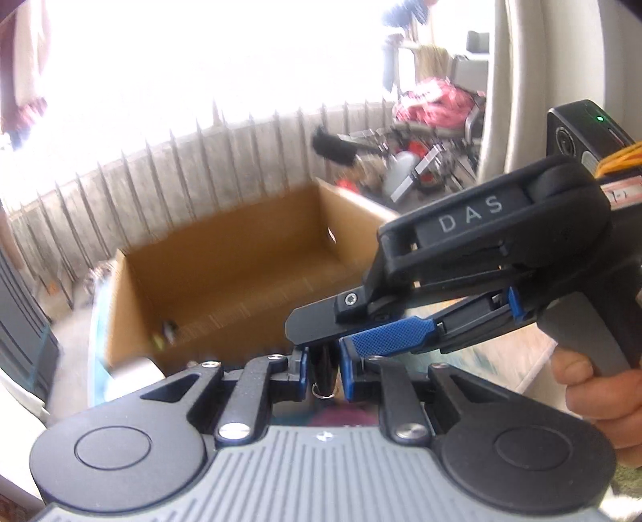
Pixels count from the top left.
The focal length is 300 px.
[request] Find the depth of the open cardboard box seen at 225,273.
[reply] 44.7 centimeters.
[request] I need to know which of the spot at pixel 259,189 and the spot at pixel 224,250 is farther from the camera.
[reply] The spot at pixel 259,189.
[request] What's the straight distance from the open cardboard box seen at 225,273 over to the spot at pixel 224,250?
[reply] 3.9 centimeters.
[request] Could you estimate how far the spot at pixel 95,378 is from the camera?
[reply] 31.2 centimeters.
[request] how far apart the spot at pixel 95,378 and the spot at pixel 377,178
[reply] 166.6 centimeters.
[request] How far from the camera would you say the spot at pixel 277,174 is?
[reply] 178.9 centimeters.
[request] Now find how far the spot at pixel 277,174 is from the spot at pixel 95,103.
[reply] 122.4 centimeters.
